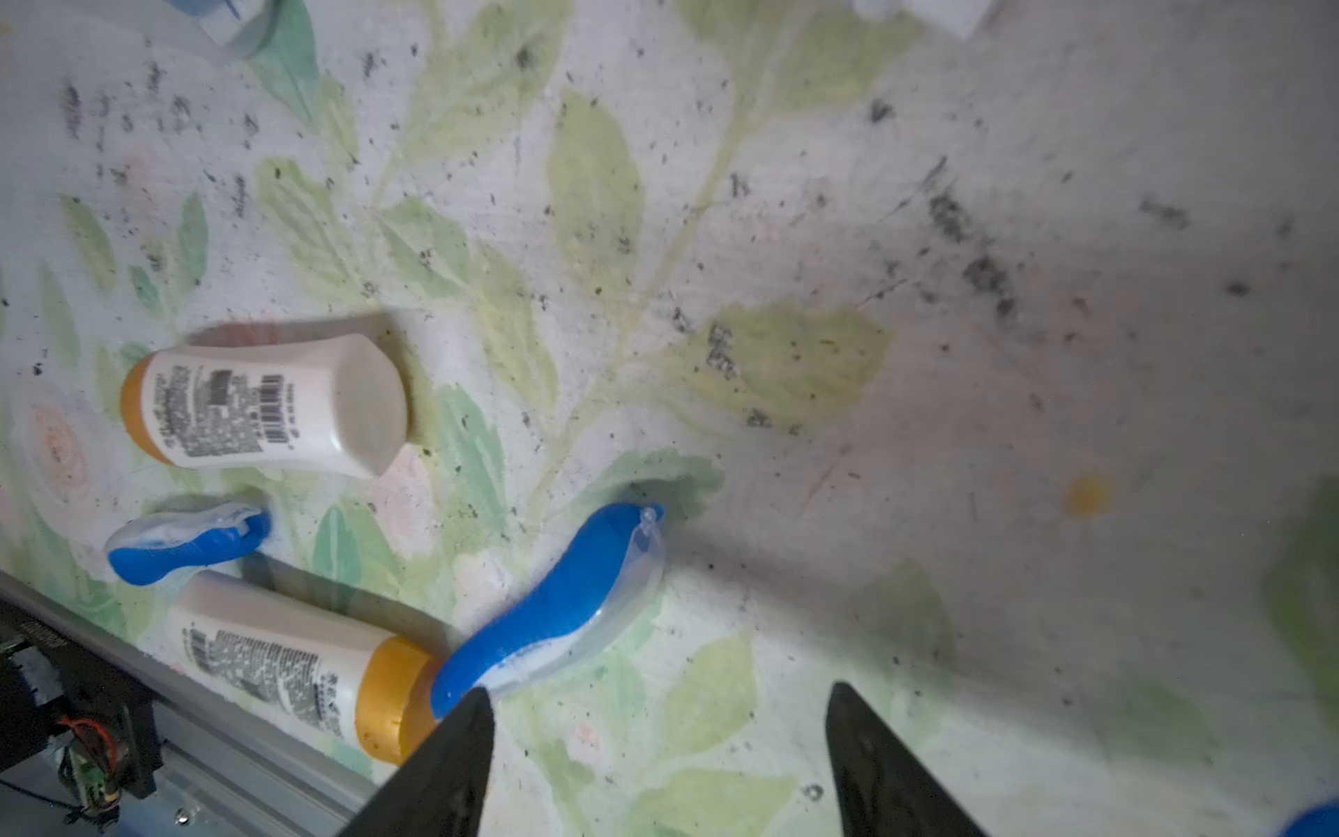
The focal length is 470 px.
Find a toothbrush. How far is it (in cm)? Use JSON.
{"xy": [597, 588], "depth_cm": 11.8}
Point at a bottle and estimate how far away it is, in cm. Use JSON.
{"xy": [300, 405], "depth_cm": 12.9}
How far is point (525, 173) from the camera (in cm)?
12.1
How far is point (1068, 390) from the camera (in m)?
0.09
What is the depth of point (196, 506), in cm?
20.6
